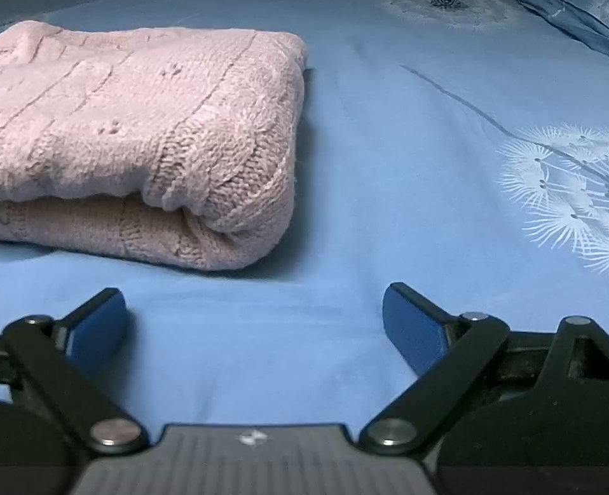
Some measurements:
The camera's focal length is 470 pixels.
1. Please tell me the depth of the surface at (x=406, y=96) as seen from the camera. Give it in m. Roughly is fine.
0.28
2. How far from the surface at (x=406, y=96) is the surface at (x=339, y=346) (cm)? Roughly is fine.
19
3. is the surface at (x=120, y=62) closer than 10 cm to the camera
No.
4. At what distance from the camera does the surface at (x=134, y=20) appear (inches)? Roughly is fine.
18
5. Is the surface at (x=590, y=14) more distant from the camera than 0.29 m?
Yes.
